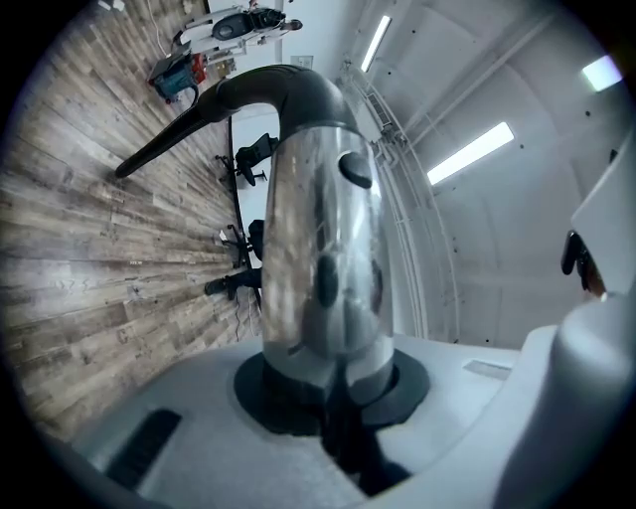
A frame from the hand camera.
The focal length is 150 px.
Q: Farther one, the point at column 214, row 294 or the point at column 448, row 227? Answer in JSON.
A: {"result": "point at column 448, row 227"}
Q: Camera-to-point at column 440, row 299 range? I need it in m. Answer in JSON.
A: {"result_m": 2.58}
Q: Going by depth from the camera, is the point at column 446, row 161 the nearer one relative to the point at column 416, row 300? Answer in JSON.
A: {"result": true}
